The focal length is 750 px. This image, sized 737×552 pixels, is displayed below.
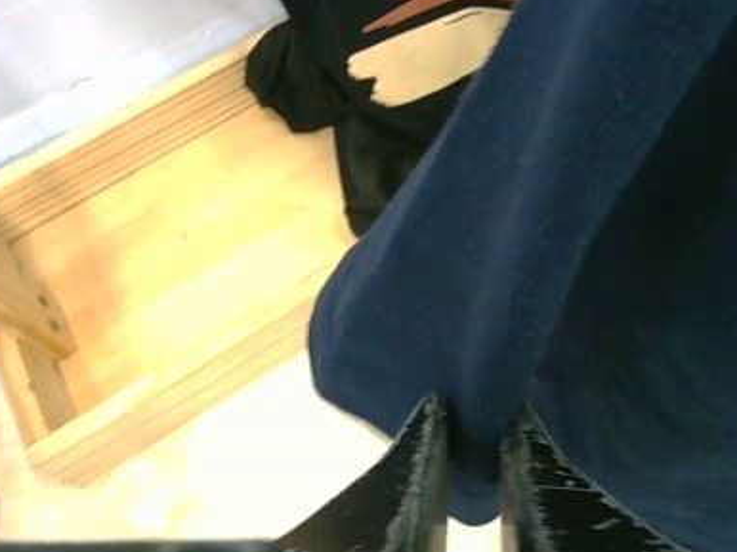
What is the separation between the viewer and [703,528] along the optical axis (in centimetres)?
18.3

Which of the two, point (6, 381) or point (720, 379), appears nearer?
point (720, 379)

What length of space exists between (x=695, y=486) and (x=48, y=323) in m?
0.471

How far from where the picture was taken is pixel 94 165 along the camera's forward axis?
61.4 cm

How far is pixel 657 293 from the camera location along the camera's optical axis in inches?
6.06

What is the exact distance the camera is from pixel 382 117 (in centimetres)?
52.0

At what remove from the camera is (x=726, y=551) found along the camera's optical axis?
0.182 meters

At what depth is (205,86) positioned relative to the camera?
0.613 m

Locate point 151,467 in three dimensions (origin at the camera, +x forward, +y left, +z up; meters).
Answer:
(0.503, 0.140, -0.125)

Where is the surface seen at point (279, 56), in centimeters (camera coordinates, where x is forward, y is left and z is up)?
(58.6, 6.5, 16.5)

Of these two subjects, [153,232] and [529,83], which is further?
[153,232]

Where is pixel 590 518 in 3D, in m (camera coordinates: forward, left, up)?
(0.083, -0.026, -0.028)

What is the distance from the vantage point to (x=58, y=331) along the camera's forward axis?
54.5 cm

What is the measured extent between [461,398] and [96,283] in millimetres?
491

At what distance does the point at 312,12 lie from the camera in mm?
522

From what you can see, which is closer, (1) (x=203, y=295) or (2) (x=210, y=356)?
(2) (x=210, y=356)

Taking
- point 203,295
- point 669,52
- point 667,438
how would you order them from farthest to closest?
point 203,295 > point 667,438 > point 669,52

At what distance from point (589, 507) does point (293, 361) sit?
436 millimetres

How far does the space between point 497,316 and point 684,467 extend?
82mm

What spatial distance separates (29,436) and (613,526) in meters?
0.464

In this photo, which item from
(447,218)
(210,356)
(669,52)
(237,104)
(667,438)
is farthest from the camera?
(237,104)

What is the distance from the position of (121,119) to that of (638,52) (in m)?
0.556

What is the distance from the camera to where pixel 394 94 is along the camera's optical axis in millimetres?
504
